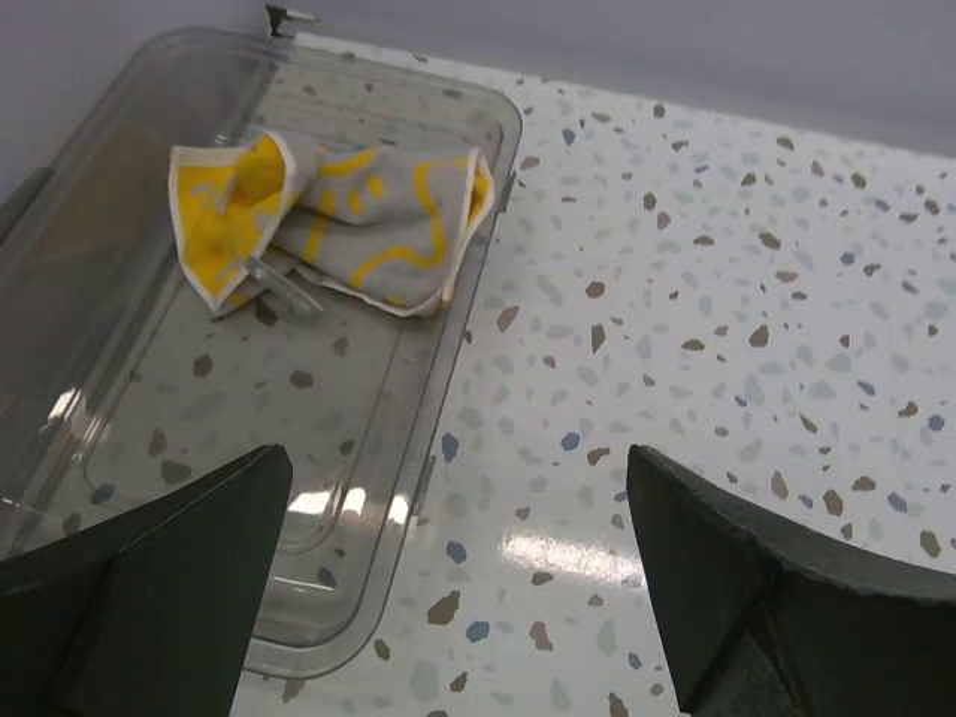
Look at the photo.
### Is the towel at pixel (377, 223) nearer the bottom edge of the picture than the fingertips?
No.

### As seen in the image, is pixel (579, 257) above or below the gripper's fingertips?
Pixel (579, 257) appears above the gripper's fingertips in the image.

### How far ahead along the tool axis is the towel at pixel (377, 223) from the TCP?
27.9 centimeters ahead.

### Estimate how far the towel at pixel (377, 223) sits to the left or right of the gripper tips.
Estimate: 7.0 centimeters left.

